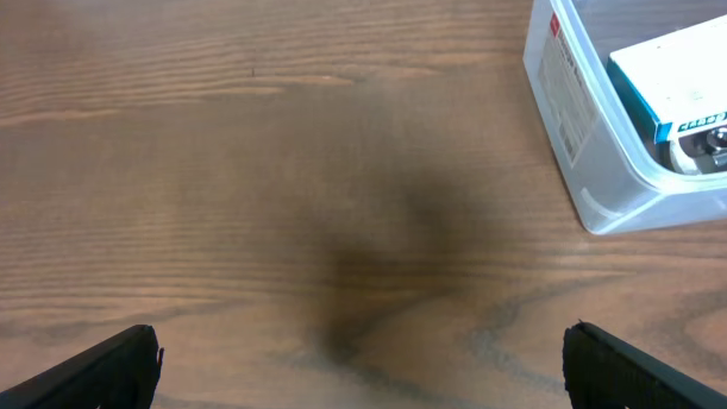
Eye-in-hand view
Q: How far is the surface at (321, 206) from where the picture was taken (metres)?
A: 0.289 m.
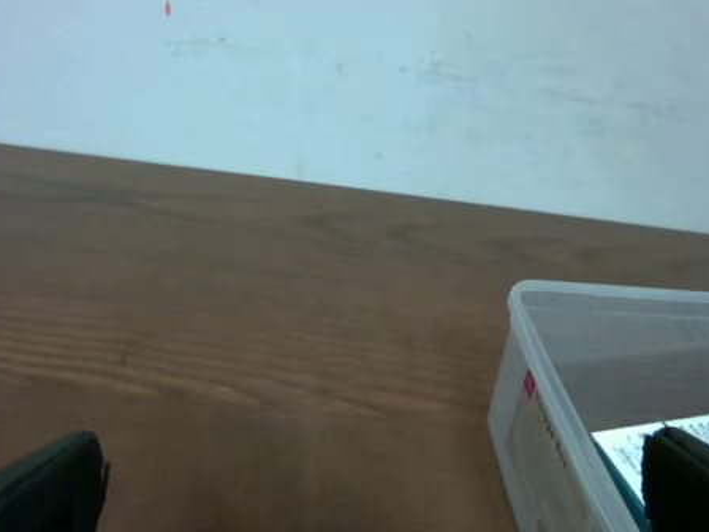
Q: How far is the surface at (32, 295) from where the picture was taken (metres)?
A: 0.385 m.
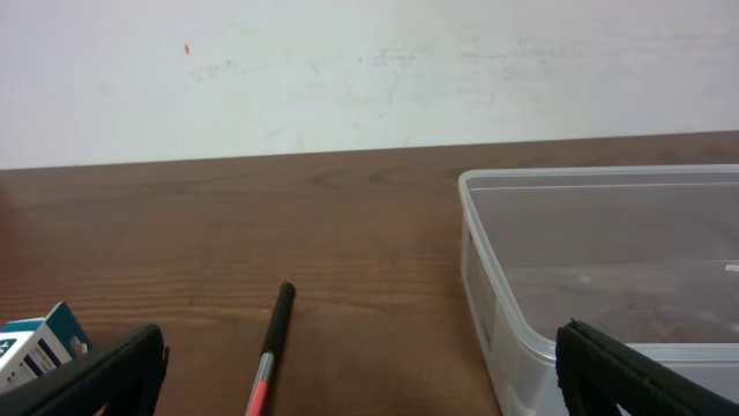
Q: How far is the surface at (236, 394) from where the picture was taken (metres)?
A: 0.259 m.
